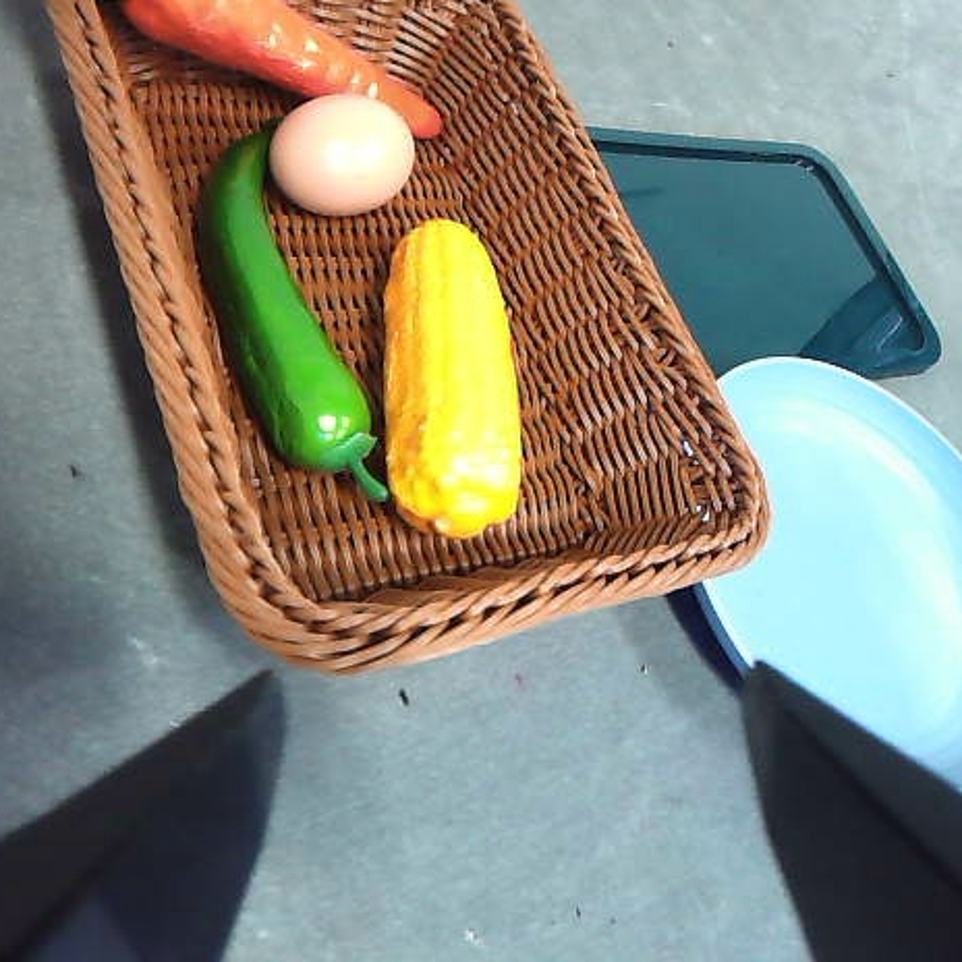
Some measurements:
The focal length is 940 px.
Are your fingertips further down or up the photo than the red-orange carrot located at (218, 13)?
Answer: The fingertips are further down in the photo.
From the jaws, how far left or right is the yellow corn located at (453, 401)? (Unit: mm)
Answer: Lining my fingers up with the yellow corn located at (453, 401) takes a sideways move of 22 mm left.
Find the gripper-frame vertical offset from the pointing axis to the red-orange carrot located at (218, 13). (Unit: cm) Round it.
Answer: For the arm to point straight at the red-orange carrot located at (218, 13), its up/down shift in the gripper's own frame is 10 cm up.
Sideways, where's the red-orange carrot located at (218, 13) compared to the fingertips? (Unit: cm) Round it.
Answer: The lateral shift required before the jaws line up with the red-orange carrot located at (218, 13) is 11 cm left.
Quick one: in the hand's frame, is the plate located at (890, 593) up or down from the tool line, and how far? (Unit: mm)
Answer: The up/down move of the end effector in its own frame that lines it up with the plate located at (890, 593) is 134 mm down.
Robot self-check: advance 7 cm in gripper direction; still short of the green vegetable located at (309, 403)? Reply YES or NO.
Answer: YES
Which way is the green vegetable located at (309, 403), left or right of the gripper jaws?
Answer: With the gripper as reference, the green vegetable located at (309, 403) sits to the left.
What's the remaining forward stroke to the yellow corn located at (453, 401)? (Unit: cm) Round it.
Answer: Only counting the approach direction, the yellow corn located at (453, 401) is forward of the fingertip plane by 18 cm.
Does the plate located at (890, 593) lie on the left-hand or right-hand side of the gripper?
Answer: The side of the gripper that the plate located at (890, 593) is on is the right.
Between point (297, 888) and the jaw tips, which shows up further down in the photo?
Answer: In the photo, point (297, 888) appears further down.
